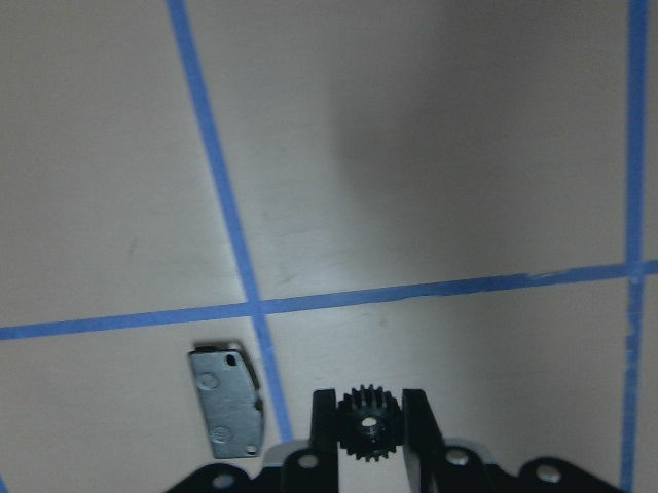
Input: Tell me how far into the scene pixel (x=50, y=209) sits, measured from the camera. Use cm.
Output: In this image, the depth of pixel (x=50, y=209) is roughly 29.3 cm.
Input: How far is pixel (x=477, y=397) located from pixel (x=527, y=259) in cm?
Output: The Euclidean distance from pixel (x=477, y=397) to pixel (x=527, y=259) measures 10.5 cm.
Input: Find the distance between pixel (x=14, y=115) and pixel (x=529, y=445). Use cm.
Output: A string stretched from pixel (x=14, y=115) to pixel (x=529, y=445) would measure 39.8 cm.
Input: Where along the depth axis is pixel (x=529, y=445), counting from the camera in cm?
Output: In this image, the depth of pixel (x=529, y=445) is roughly 34.0 cm.
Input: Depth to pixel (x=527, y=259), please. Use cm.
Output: The camera is separated from pixel (x=527, y=259) by 29.3 cm.
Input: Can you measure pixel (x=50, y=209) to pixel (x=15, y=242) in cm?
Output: From pixel (x=50, y=209) to pixel (x=15, y=242) it is 3.6 cm.
